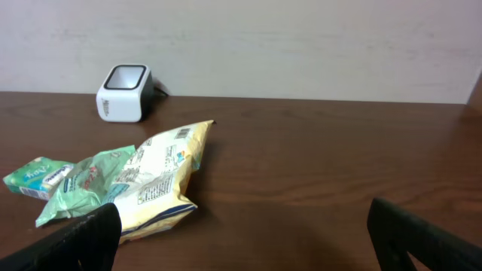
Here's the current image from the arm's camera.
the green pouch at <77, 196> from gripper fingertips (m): 0.259
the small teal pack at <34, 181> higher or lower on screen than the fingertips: higher
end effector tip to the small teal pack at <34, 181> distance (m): 0.335
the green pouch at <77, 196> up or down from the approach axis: down
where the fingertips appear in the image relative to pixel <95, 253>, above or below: above
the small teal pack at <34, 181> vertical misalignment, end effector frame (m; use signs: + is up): -0.110
